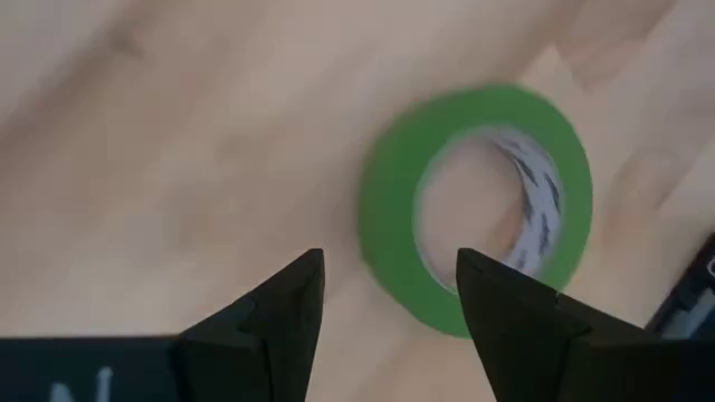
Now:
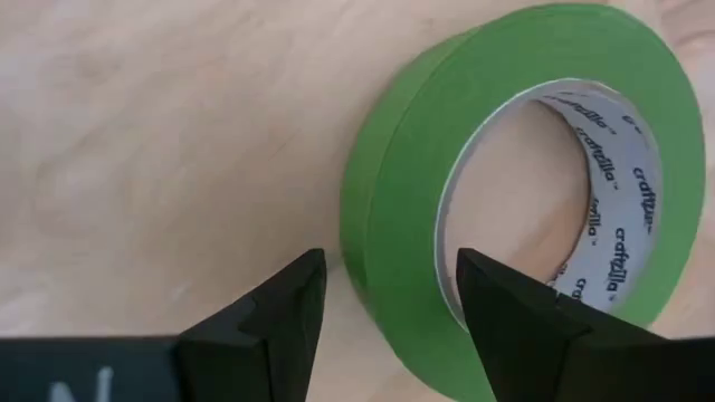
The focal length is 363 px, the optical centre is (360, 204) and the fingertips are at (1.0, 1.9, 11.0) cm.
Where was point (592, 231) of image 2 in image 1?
[528, 217]
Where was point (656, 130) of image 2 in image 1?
[553, 156]
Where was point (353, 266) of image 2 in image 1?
[365, 253]
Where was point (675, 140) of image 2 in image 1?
[567, 161]
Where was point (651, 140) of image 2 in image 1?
[552, 162]
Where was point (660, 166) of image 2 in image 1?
[559, 176]
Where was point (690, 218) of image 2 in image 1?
[586, 206]
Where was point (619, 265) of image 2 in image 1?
[544, 237]
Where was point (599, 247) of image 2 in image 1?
[533, 227]
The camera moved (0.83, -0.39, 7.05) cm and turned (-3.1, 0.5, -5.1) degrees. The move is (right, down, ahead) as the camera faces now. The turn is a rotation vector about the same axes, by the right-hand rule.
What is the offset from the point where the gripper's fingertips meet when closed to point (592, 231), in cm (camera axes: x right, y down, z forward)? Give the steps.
Match in image 1: (528, 217)
Lens distortion: small
Without the rotation = (528, 217) rotated by (3.1, -0.5, 5.1) degrees = (523, 212)
Parallax in x = 523 − 592 = -69 px
Pixels from centre = 523 − 360 = 163 px
Depth = (focal length × move right − pixels from centre × move ahead) / parallax = (363 × 0.83 − 163 × 7.05) / (-69) = (301.29 − 1149.15) / (-69) = -847.86 / (-69) = 12.3 cm
Right of the camera = (x − centre x) × depth / focal length = (592 − 360) × 12.3 / 363 = 7.9 cm
Down from the camera = (y − centre y) × depth / focal length = (231 − 204) × 12.3 / 363 = 0.9 cm
Offset = (right, down, depth) − fingertips = (7.9, 0.9, 12.3) − (1.0, 1.9, 11.0) = (6.9, -1.0, 1.3) cm
Is that point where the fingertips would close? no
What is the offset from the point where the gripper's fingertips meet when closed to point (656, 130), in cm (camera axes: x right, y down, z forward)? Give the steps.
Match in image 1: (553, 156)
Lens distortion: small
Without the rotation = (553, 156) rotated by (3.1, -0.5, 5.1) degrees = (555, 153)
Parallax in x = 555 − 656 = -101 px
Pixels from centre = 555 − 360 = 195 px
Depth = (focal length × move right − pixels from centre × move ahead) / parallax = (363 × 0.83 − 195 × 7.05) / (-101) = (301.29 − 1374.75) / (-101) = -1073.46 / (-101) = 10.6 cm
Right of the camera ≈ 8.8 cm
Down from the camera ≈ -2.2 cm
Offset = (right, down, depth) − fingertips = (8.8, -2.2, 10.6) − (1.0, 1.9, 11.0) = (7.8, -4.1, -0.4) cm
Is that point where the fingertips would close? no
